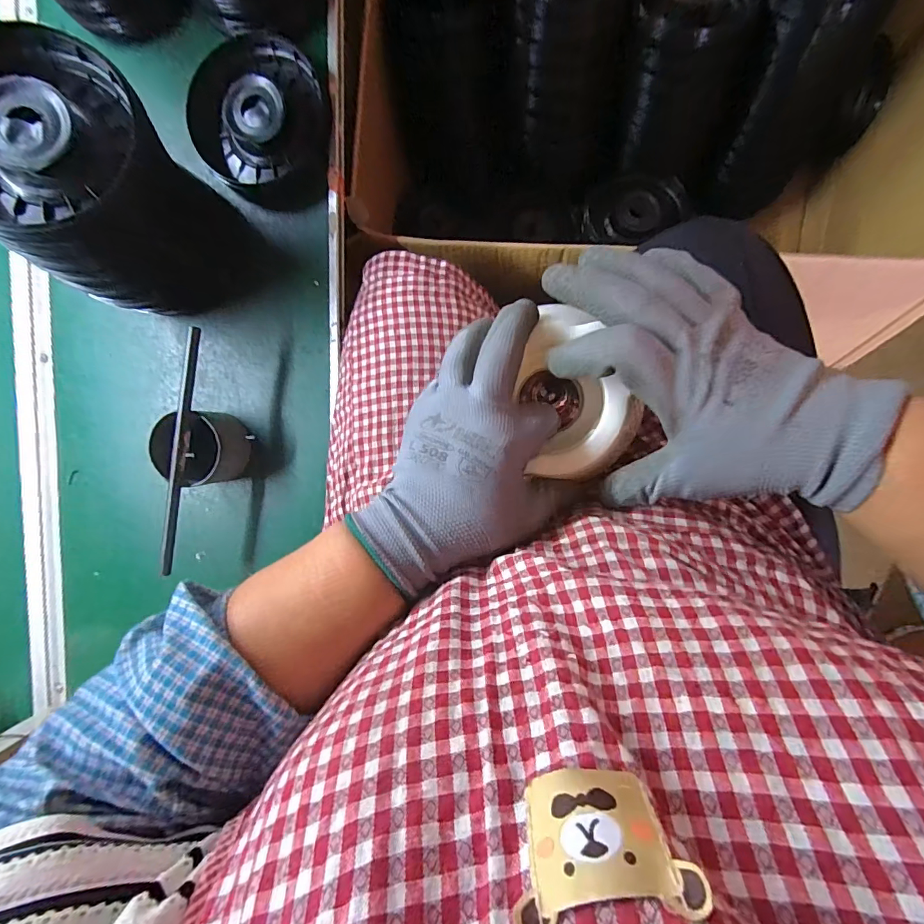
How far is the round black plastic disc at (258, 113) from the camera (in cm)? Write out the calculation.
Edges: (251, 34), (251, 194)
Physical span ≈ 15.9 cm
Span in pixels = 194 - 34 = 160 px
Focal length ≈ 440 px
Depth = focal length × physical span / span in pixels = 440 × 15.9 / 160 = 43.7 cm
